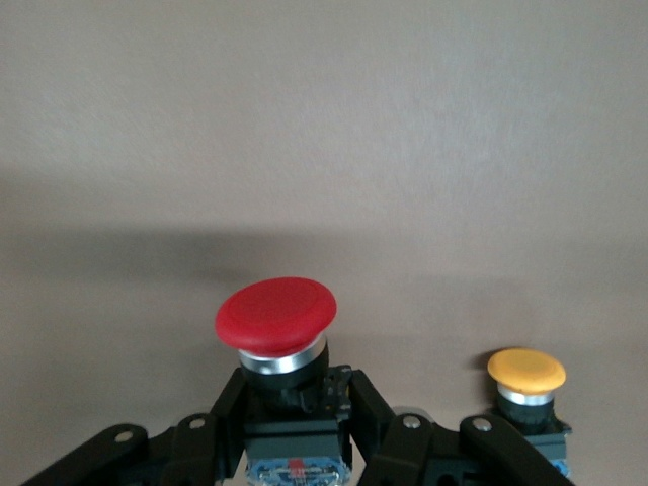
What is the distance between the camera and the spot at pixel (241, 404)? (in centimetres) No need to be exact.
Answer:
roughly 14 centimetres
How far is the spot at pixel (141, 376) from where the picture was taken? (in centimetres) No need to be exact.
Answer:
roughly 24 centimetres
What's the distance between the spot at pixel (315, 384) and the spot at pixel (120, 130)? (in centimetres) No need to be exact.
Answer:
roughly 18 centimetres
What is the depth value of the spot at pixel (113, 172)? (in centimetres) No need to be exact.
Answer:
roughly 22 centimetres
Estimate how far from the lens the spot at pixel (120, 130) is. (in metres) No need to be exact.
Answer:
roughly 0.22 metres
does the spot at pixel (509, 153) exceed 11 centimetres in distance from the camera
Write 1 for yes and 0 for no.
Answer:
1
